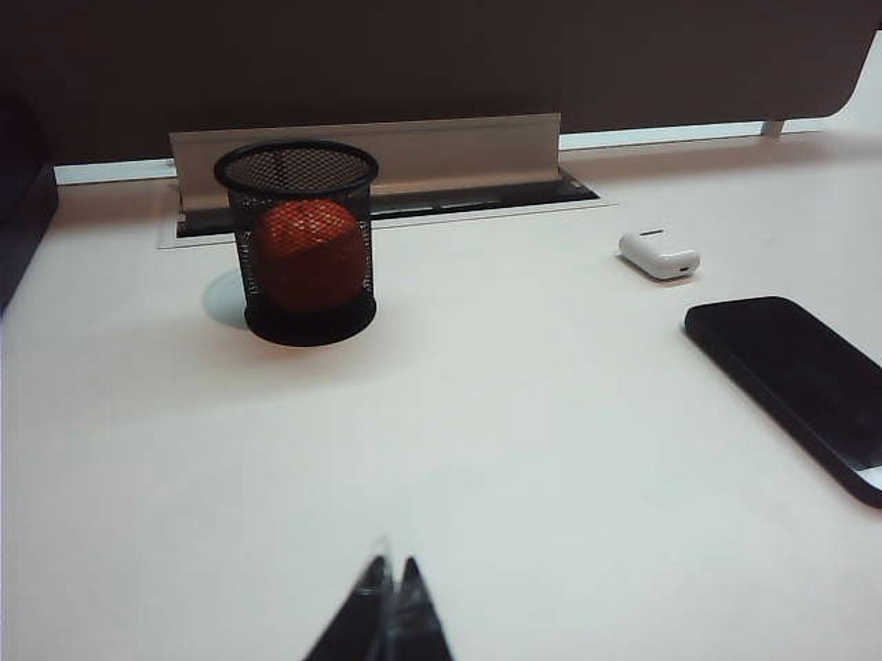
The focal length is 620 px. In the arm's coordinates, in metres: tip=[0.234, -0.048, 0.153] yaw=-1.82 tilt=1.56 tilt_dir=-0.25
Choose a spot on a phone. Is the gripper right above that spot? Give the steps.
Phone: pixel (800, 387)
Where the gripper would land: below the image
Gap right in the image ≈ 0.192 m
Gap up in the image ≈ 0.217 m
Image right, in the arm's axes = (cos(yaw), sin(yaw)) = (cos(-1.82), sin(-1.82)) = (-0.247, -0.969)
Image up, in the arm's axes = (-sin(yaw), cos(yaw)) = (0.969, -0.247)
Move = gap right × image right + gap up × image up = 0.192 × (-0.247, -0.969) + 0.217 × (0.969, -0.247) = (0.163, -0.240) m
Goal = tip + move = (0.234, -0.048) + (0.163, -0.240) = (0.397, -0.288) m
Length of the move = √(0.163² + (-0.240)²) = 0.290 m
Lined up (within 0.02 m)? 0.290 ≥ 0.02, so no
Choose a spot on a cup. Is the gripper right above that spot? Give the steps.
Cup: pixel (299, 241)
Where the gripper would land: below the image
Gap right in the image ≈ -0.079 m
Gap up in the image ≈ 0.261 m
Image right, in the arm's axes = (cos(yaw), sin(yaw)) = (cos(-1.82), sin(-1.82)) = (-0.247, -0.969)
Image up, in the arm's axes = (-sin(yaw), cos(yaw)) = (0.969, -0.247)
Move = gap right × image right + gap up × image up = -0.079 × (-0.247, -0.969) + 0.261 × (0.969, -0.247) = (0.272, 0.012) m
Goal = tip + move = (0.234, -0.048) + (0.272, 0.012) = (0.506, -0.036) m
Length of the move = √(0.272² + 0.012²) = 0.272 m
Lined up (within 0.02 m)? 0.272 ≥ 0.02, so no
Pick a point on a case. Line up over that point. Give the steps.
Case: pixel (660, 254)
Where the gripper would land: below the image
Gap right in the image ≈ 0.154 m
Gap up in the image ≈ 0.358 m
Image right, in the arm's axes = (cos(yaw), sin(yaw)) = (cos(-1.82), sin(-1.82)) = (-0.247, -0.969)
Image up, in the arm's axes = (-sin(yaw), cos(yaw)) = (0.969, -0.247)
Move = gap right × image right + gap up × image up = 0.154 × (-0.247, -0.969) + 0.358 × (0.969, -0.247) = (0.309, -0.238) m
Goal = tip + move = (0.234, -0.048) + (0.309, -0.238) = (0.543, -0.286) m
Length of the move = √(0.309² + (-0.238)²) = 0.390 m
Already lined up (within 0.02 m)? 0.390 ≥ 0.02, so no
